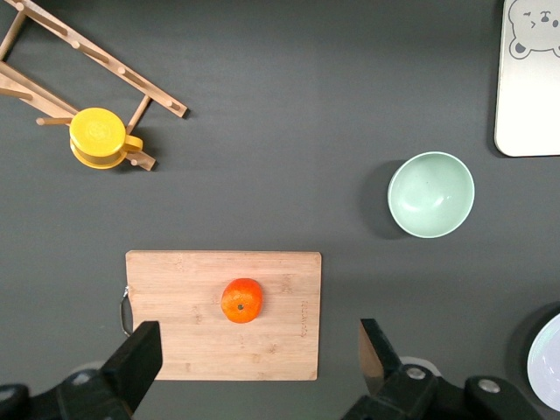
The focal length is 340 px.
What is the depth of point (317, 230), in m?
0.58
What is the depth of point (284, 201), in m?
0.57
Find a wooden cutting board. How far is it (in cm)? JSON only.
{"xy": [175, 290], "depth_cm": 58.6}
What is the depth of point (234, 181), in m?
0.57
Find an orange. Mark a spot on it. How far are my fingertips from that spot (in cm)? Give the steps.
Where the fingertips would meet: pixel (261, 341), depth ≈ 16.4 cm
Orange: pixel (241, 300), depth ≈ 53.0 cm
Ahead = object depth - fingertip depth = 53.0 - 16.4 = 36.6 cm
Right of the fingertips ≈ -5.5 cm
Down from the fingertips ≈ 7.3 cm
Total distance = sqrt(ahead^2 + right^2 + down^2) = sqrt(36.6^2 + (-5.5)^2 + 7.3^2) = 37.7 cm
